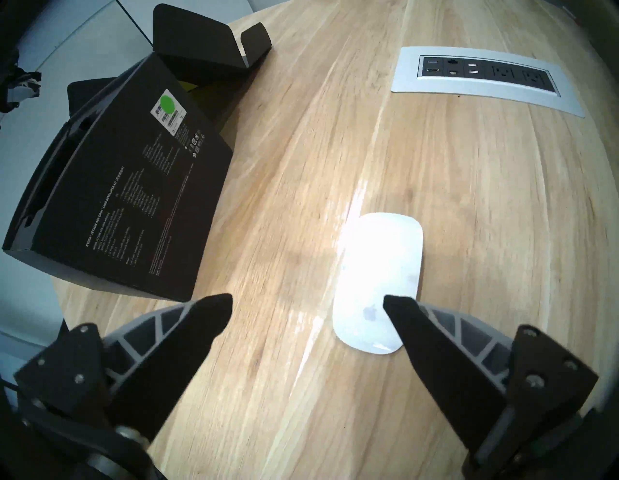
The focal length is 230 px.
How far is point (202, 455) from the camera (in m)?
0.163
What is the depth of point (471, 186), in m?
0.192
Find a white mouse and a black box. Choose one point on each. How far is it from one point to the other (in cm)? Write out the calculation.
White mouse: pixel (381, 264), depth ≈ 17.5 cm
Black box: pixel (114, 214), depth ≈ 16.6 cm
Gap in the image plane ≈ 21.0 cm
Depth gap = 17.5 - 16.6 = 0.9 cm
Total distance = sqrt(gap in the image plane^2 + depth gap^2) = sqrt(21.0^2 + 0.9^2) = 21.0 cm
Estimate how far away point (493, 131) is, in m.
0.207
